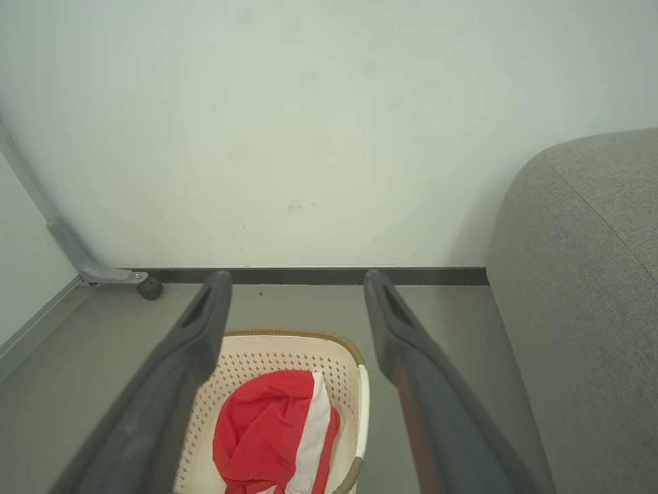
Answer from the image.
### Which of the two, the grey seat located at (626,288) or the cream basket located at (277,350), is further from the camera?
the cream basket

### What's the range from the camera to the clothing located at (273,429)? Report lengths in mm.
approx. 465 millimetres

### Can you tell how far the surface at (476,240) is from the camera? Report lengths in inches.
approx. 25.6 inches

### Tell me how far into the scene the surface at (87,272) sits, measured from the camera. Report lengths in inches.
approx. 31.9 inches

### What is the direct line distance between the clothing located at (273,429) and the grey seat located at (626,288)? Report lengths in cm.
approx. 44.8 centimetres

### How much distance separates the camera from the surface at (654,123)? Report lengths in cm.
approx. 48.5 centimetres

